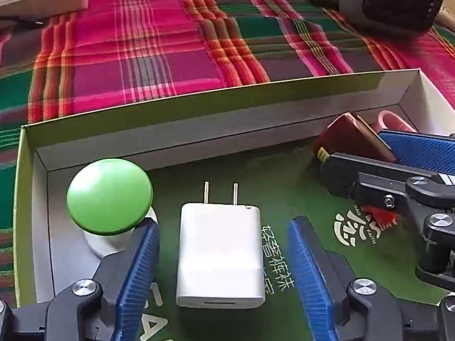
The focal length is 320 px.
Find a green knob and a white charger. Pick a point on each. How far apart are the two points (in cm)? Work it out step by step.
Green knob: pixel (109, 193), depth ~ 11.4 cm
White charger: pixel (220, 253), depth ~ 11.5 cm
Difference in the image plane ~ 4.7 cm
Depth difference = 11.5 - 11.4 = 0.1 cm
Total distance = sqrt(difference in the image plane**2 + depth difference**2) = sqrt(4.7**2 + 0.1**2) = 4.7 cm
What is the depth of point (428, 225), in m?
0.071
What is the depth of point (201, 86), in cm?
20.6
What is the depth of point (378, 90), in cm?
19.0
